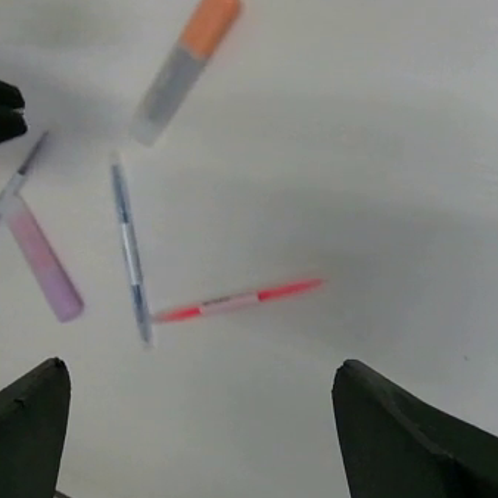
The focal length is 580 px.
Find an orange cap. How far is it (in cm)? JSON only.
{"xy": [220, 6], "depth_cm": 36.9}
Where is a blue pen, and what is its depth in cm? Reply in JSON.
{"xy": [131, 257], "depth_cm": 45.3}
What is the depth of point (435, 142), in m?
0.333
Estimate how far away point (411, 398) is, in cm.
11.4
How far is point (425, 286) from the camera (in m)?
0.351
